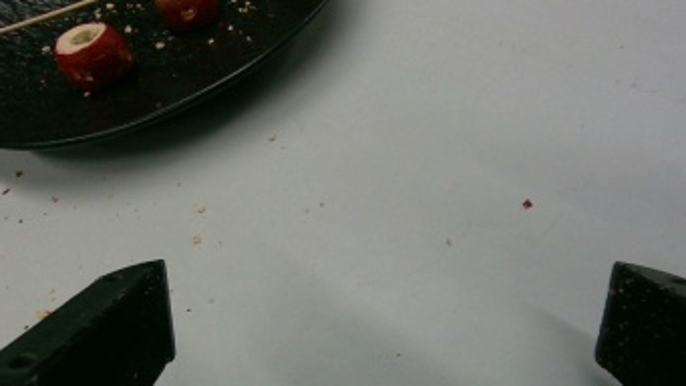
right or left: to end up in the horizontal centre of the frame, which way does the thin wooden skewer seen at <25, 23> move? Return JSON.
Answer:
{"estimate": "right"}
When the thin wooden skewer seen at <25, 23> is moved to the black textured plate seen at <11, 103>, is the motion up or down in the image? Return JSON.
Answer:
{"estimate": "down"}
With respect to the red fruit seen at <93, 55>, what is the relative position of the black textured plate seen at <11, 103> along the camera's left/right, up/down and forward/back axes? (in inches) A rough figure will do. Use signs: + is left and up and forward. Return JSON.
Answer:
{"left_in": 2, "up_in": -1, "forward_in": 0}
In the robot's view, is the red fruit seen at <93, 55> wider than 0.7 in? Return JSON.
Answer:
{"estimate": true}
